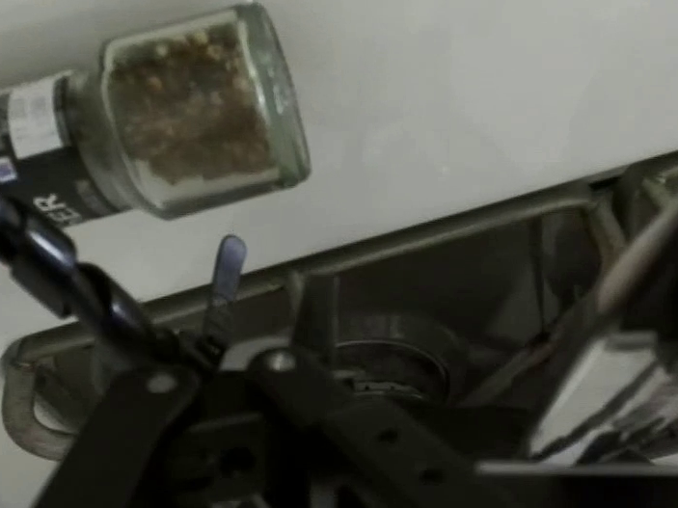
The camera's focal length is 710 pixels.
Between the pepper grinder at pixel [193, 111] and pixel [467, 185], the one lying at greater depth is pixel [467, 185].
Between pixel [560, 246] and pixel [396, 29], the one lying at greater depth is pixel [560, 246].
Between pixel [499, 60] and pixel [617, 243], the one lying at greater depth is pixel [617, 243].
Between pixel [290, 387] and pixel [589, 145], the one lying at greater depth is pixel [589, 145].
